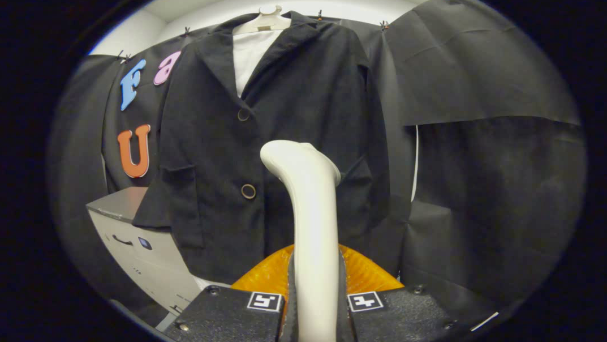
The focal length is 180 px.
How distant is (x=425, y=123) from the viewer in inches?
21.77

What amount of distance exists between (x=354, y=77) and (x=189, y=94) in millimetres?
285

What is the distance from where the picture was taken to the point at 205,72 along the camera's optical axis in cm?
23.0

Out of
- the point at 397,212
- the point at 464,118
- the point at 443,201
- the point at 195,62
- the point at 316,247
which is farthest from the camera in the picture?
the point at 397,212

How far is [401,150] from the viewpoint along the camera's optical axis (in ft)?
2.356

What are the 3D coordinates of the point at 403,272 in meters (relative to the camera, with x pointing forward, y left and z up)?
(0.715, -0.518, -0.624)

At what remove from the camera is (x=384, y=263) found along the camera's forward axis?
0.780 metres

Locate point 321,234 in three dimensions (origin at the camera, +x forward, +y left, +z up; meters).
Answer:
(0.109, -0.011, -0.046)

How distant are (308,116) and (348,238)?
0.722 feet

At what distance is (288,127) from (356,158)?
0.379 feet

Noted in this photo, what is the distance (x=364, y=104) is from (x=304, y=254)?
0.924ft

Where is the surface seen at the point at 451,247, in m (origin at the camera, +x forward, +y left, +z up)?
(0.496, -0.600, -0.366)

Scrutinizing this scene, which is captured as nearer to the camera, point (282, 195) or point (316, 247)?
point (316, 247)

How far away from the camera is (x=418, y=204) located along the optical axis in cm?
69.7

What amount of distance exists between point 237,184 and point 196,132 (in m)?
0.115

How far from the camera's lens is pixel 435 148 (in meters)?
0.594

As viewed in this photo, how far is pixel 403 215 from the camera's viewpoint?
0.742 metres

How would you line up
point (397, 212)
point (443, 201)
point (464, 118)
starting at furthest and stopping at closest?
point (397, 212) → point (443, 201) → point (464, 118)

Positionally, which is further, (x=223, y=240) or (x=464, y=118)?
(x=464, y=118)

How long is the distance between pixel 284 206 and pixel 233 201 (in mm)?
76

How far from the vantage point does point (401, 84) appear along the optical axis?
63.8 centimetres

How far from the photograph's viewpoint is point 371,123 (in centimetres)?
29.4

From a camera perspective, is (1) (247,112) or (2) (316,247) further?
(1) (247,112)
